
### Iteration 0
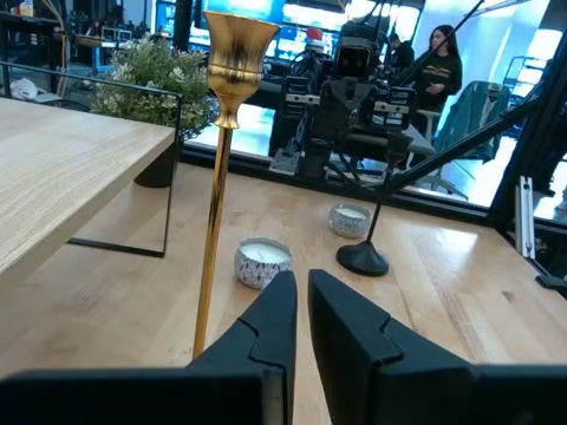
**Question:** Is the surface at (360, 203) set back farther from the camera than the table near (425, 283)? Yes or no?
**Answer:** yes

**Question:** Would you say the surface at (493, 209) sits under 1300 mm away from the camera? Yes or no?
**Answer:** yes


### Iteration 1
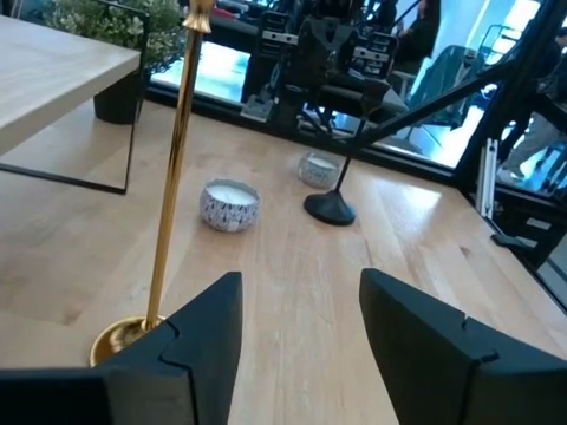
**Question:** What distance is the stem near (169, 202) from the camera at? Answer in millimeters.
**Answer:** 185

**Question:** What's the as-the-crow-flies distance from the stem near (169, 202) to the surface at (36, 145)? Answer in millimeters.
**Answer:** 359

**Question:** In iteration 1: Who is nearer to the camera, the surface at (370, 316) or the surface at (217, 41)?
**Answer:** surface at (370, 316)

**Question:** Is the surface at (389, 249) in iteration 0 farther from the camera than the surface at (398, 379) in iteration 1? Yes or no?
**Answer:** yes

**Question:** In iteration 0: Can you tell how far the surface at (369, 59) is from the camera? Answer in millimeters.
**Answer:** 542

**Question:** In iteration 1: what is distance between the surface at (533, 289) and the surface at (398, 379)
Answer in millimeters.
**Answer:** 486

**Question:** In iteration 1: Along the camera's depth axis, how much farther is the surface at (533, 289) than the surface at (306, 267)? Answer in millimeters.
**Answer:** 93

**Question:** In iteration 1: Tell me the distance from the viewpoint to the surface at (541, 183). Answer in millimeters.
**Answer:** 789

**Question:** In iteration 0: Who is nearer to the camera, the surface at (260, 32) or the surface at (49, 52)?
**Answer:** surface at (260, 32)

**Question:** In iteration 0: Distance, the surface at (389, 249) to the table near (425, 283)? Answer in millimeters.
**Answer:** 85

